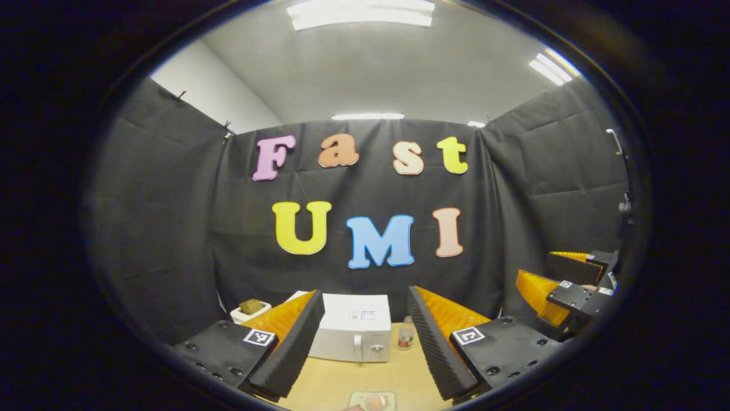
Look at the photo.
[request] What depth does the camera see the white box @ (249, 310) at?
[reply] About 576mm.
[request] What depth does the camera see point (234, 219) at?
[reply] About 925mm.
[request] What depth does the camera see the small bottle @ (406, 334) at?
[reply] About 504mm.
[request] What depth does the camera see the white microwave @ (353, 328) at?
[reply] About 457mm.
[request] What depth does the camera see point (268, 189) at?
[reply] About 1020mm.
[request] What depth does the camera see point (413, 87) at?
[reply] About 2184mm.
[request] How far would I have to move to get from the white microwave @ (353, 328) to point (268, 189) in a straight line?
[reply] About 977mm.
[request] I want to know how far point (276, 179) is from the camera.
[reply] About 1047mm.
